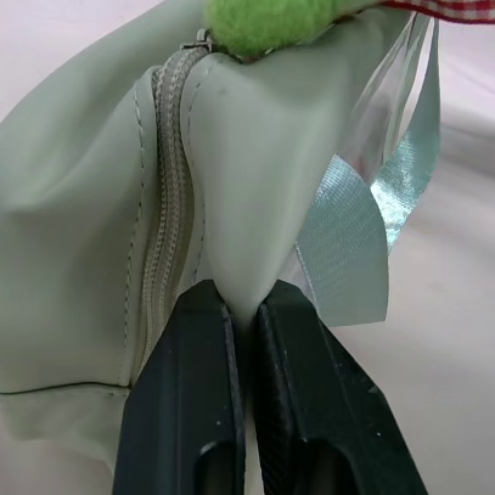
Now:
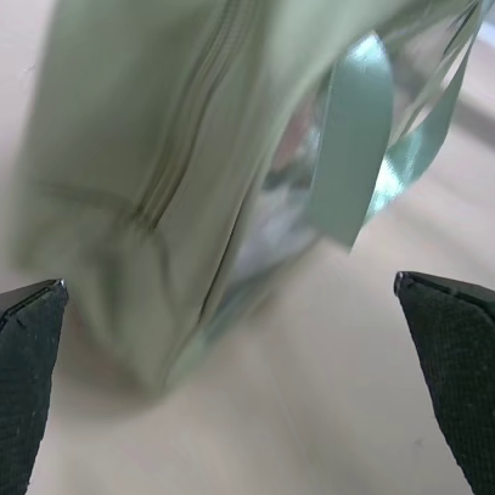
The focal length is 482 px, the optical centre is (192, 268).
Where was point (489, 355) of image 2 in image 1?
on the gripper
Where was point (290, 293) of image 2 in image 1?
hidden
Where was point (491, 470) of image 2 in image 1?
on the gripper
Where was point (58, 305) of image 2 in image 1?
on the gripper
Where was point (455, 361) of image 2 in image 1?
on the gripper
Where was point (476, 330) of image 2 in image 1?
on the gripper
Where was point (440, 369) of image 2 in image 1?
on the gripper
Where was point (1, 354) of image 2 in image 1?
on the gripper
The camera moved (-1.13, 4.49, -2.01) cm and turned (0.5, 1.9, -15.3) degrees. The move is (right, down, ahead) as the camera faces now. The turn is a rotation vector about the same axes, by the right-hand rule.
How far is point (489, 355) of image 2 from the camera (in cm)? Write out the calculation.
Match in image 1: it moves with the camera, so can't triangulate
Depth: about 7.2 cm
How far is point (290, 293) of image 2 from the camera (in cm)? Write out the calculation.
Match in image 1: hidden, so can't triangulate
Depth: about 26.0 cm
